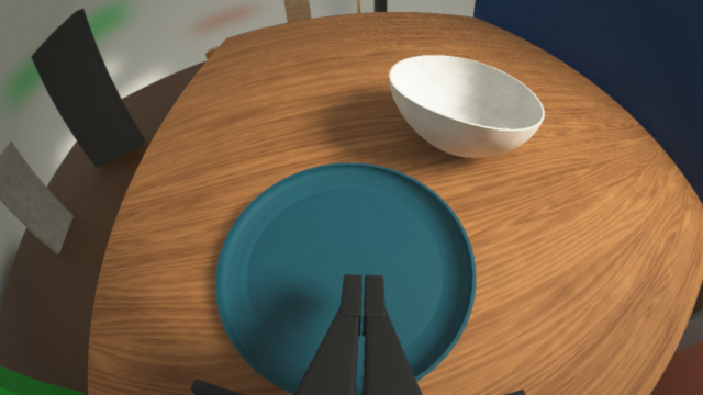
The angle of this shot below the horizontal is 51°.
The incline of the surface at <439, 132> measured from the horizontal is 70°.
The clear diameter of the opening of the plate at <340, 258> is 6.9 in.
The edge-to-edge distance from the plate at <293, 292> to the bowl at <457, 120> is 1.5 in.
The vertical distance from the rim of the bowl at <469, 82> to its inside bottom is 2.3 in.
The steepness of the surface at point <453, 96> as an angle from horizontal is 48°.
